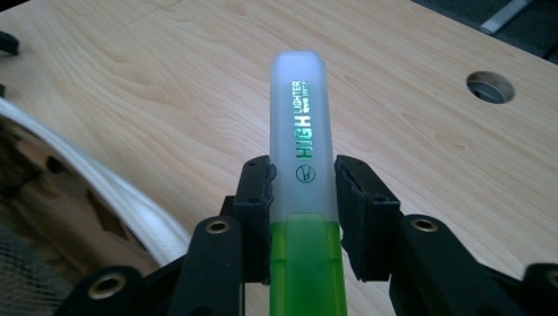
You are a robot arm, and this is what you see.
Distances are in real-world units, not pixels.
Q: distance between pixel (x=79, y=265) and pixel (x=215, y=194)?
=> 11 centimetres
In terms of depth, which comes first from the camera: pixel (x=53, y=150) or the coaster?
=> not in this picture
